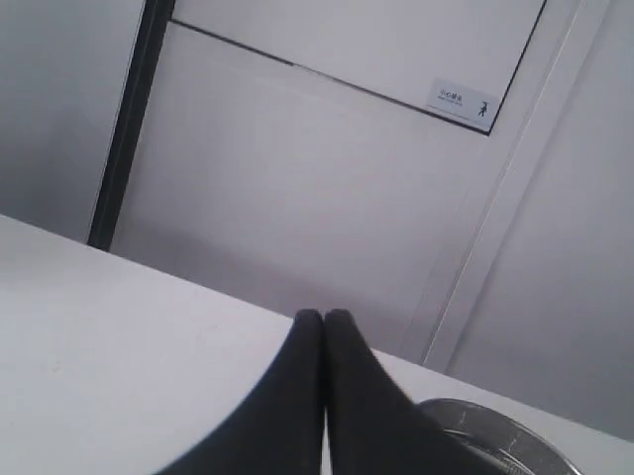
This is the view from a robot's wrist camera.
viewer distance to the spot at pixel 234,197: 42 in
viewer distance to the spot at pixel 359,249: 42 in
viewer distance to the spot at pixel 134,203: 43 in
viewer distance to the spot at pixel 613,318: 40 in
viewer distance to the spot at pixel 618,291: 40 in
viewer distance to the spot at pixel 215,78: 40 in
